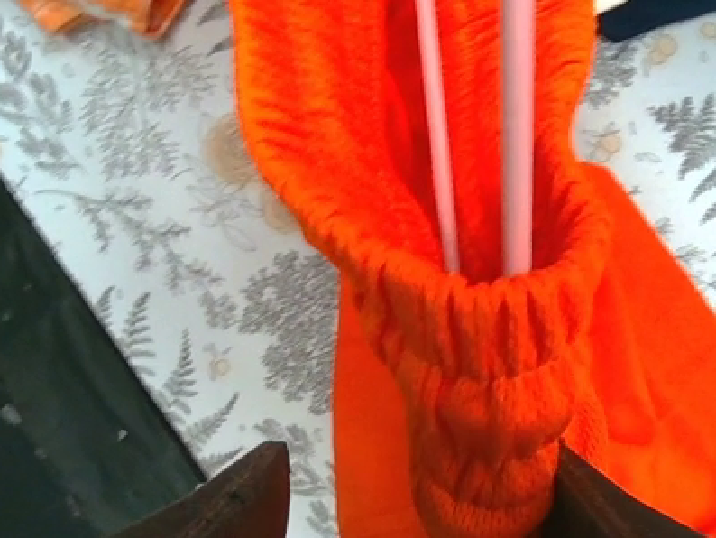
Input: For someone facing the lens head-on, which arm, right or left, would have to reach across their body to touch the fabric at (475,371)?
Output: right
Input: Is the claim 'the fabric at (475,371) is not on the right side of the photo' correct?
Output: no
